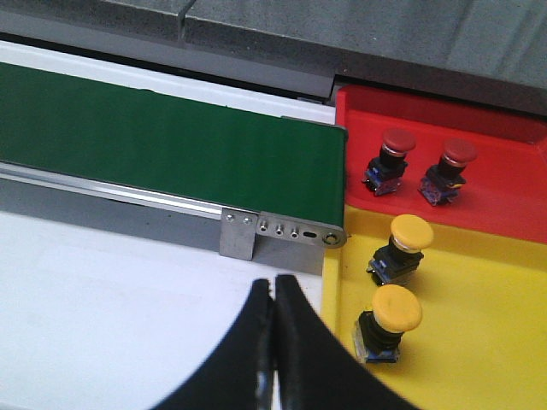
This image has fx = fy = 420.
Reading the image from its top edge downward, does the dark red-capped push button at (399, 140) come after the yellow button at (396, 307)? No.
To line up the gripper with the dark red-capped push button at (399, 140), which way, right or left, should the gripper be moved in the camera's view? Right.
If both were identical tools, which would look smaller to this wrist camera, the dark red-capped push button at (399, 140) or the yellow button at (396, 307)? The dark red-capped push button.
Assuming identical actual sizes, which would cover fewer pixels: the yellow button at (396, 307) or the dark red-capped push button at (399, 140)? The dark red-capped push button.
